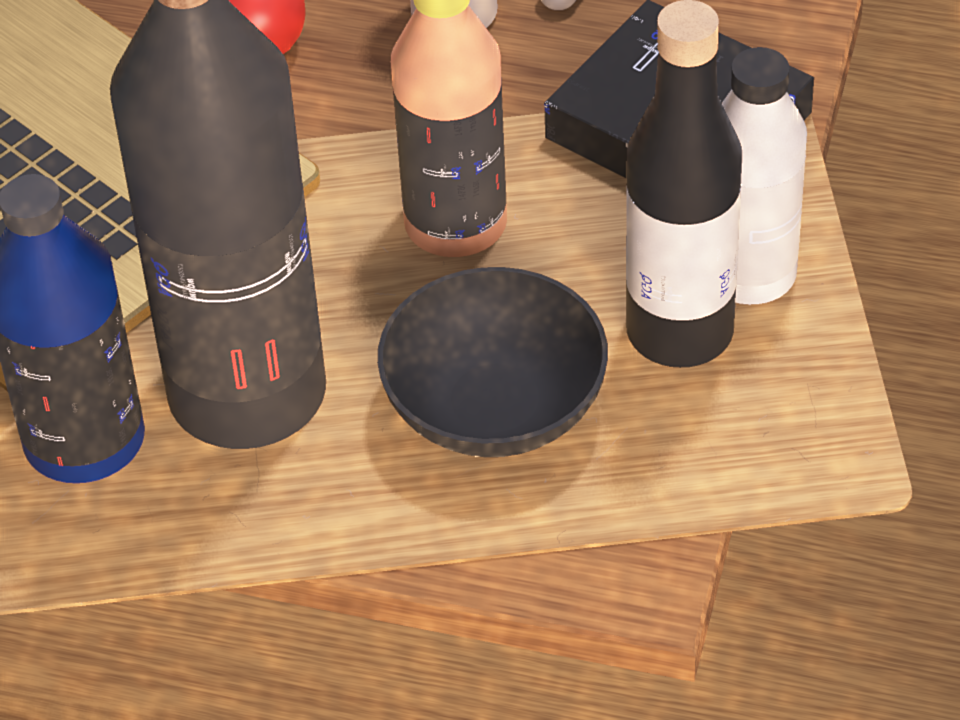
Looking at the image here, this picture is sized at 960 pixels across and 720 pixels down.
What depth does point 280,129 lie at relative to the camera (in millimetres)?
1397

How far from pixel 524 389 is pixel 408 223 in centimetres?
13.5

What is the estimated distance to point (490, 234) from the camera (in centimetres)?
163.2

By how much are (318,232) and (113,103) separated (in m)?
0.28

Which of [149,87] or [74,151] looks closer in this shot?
[149,87]

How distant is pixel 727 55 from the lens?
5.537ft

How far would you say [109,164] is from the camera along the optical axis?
5.495 ft

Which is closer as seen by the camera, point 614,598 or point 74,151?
point 614,598

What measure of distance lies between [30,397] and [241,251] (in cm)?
14.7

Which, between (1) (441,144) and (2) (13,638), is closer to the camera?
(1) (441,144)

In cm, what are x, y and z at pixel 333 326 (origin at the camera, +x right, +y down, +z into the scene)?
(-8.2, -1.9, 160.4)

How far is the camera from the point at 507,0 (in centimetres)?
177.5

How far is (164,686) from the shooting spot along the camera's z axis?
7.887 feet

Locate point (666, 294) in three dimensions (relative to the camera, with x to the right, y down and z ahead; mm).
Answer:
(99, -35, 1531)

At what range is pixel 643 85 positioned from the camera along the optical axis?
1674mm

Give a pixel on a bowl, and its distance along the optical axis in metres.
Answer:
(493, 360), 1.578 metres

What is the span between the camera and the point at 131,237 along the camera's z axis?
1.64m

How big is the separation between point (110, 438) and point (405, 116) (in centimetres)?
23.7
